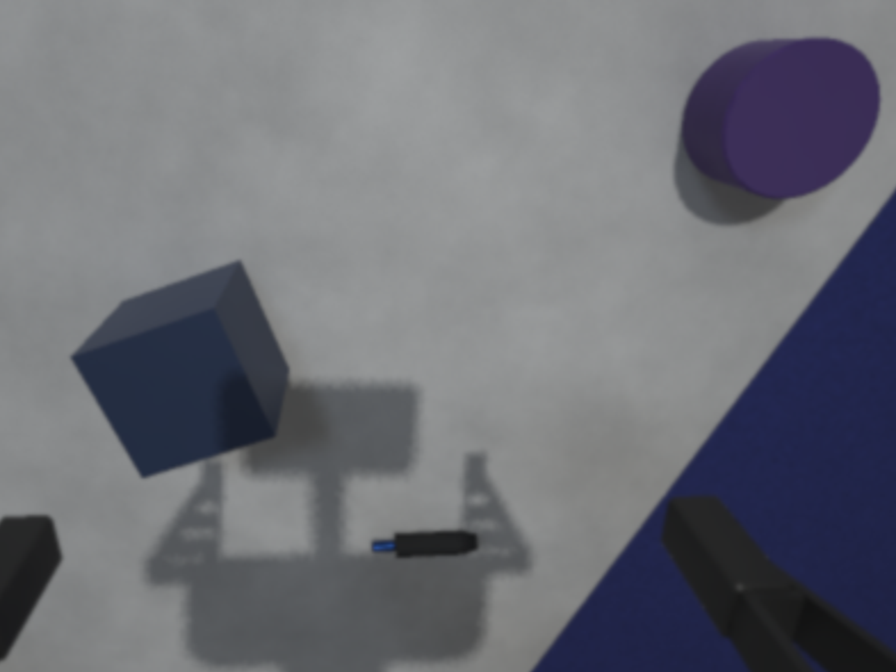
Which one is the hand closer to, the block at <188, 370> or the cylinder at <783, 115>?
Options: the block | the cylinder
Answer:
the block
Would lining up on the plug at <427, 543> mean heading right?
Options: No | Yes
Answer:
Yes
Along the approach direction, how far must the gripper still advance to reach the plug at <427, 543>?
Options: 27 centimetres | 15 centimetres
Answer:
15 centimetres
